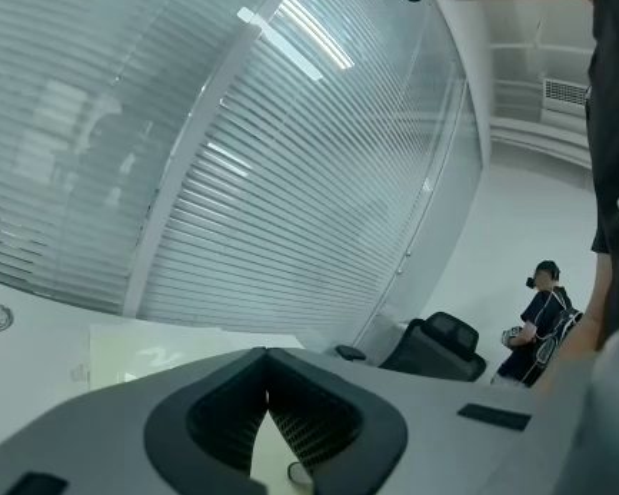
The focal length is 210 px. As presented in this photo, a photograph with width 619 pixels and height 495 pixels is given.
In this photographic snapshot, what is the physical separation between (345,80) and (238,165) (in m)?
0.380

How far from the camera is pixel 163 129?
28.2 cm

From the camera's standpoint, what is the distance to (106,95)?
19.8 centimetres

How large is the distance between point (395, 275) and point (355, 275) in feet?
1.155

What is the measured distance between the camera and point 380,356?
1.503 meters

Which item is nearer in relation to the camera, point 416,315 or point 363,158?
point 363,158

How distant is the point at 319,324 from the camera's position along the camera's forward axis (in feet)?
2.661

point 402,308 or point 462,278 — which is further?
point 462,278

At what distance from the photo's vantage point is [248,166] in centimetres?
41.6

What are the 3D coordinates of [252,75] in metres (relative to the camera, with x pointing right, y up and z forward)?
(-0.098, 0.343, 0.348)

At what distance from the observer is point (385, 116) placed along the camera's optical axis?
0.644 metres

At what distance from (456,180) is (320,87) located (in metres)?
1.250

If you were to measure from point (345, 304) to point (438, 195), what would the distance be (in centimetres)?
79.1

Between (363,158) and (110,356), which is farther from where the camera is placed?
(363,158)

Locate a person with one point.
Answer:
(541,309)

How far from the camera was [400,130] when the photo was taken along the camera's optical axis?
0.725 metres

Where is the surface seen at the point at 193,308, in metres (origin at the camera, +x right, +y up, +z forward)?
(-0.265, -0.145, 0.444)

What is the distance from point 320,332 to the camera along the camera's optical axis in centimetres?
84.3
